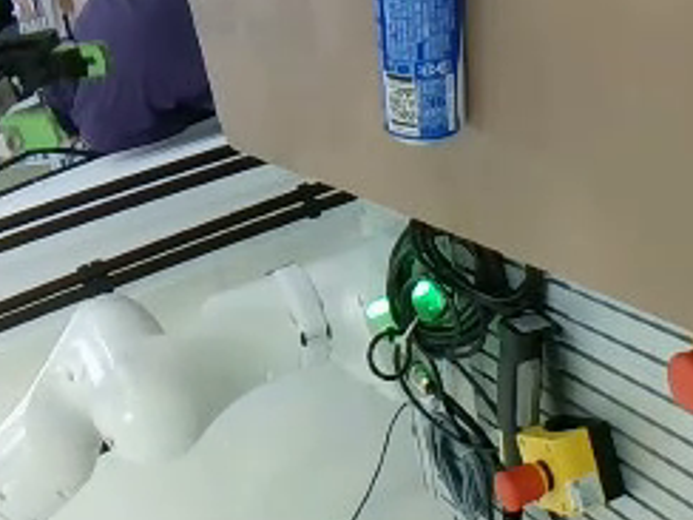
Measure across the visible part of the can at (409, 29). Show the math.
True span ≈ 4.9 cm
Opposite edges: (378, 31), (461, 27)
Span in the image = √((461 - 378)² + (31 - 27)²) = 83 px
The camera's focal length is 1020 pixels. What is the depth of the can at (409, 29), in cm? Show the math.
Distance from the camera = focal length × true span / span in the image = 1020 × 4.9 / 83 = 60.2 cm
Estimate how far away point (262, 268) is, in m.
1.807
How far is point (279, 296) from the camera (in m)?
1.087
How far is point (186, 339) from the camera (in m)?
1.029
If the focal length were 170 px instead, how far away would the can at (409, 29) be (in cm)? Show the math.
Distance from the camera = focal length × true span / span in the image = 170 × 4.9 / 83 = 10.0 cm
